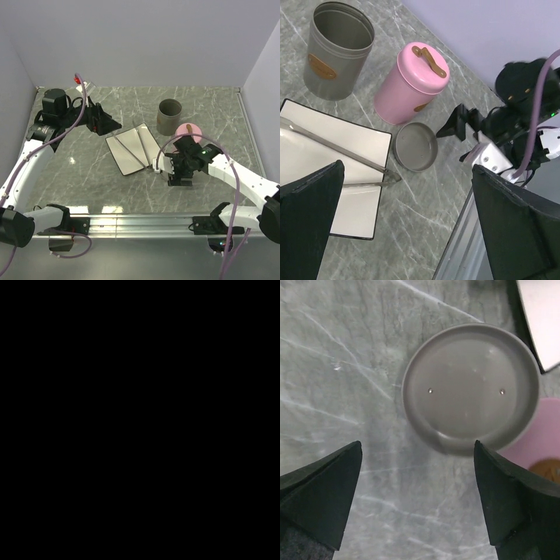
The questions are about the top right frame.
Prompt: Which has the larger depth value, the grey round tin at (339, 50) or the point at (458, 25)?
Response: The point at (458, 25).

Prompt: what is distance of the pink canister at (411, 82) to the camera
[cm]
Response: 41.1 cm.

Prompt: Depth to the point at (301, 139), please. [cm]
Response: 40.8 cm.

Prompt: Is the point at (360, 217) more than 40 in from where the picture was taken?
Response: No.

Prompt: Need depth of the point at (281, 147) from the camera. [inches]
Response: 15.2 in.

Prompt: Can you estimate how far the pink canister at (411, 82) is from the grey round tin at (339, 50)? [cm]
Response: 12.9 cm.

